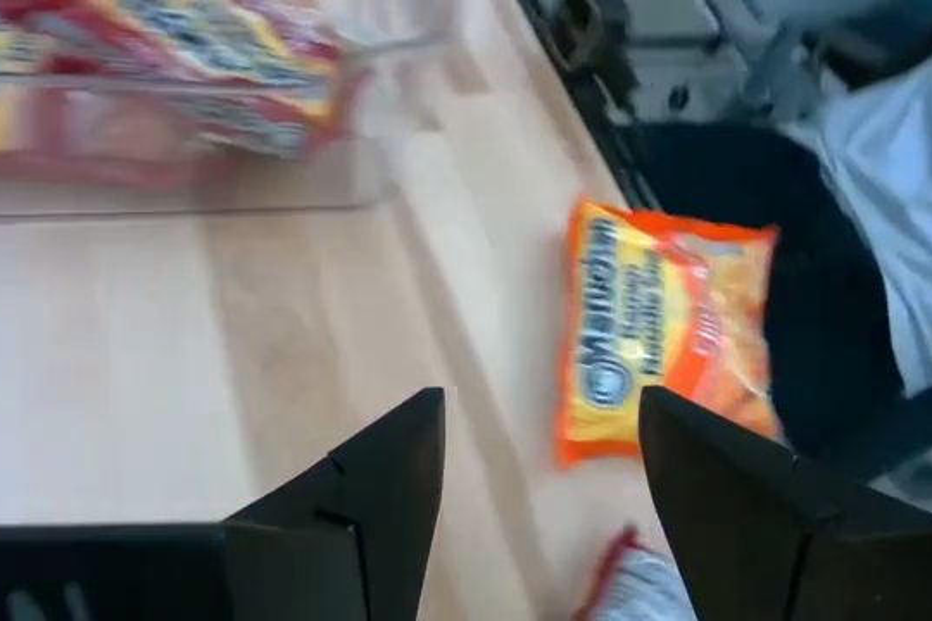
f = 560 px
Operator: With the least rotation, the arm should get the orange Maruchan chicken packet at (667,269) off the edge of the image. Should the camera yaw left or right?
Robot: left
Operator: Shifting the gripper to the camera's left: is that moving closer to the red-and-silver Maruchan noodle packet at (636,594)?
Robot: no
